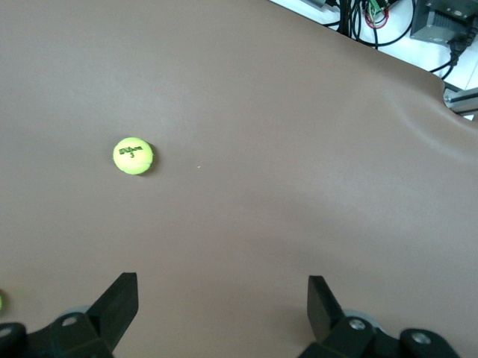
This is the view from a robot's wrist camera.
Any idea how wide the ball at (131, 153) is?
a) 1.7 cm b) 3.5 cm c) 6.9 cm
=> c
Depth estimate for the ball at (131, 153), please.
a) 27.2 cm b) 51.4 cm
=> b
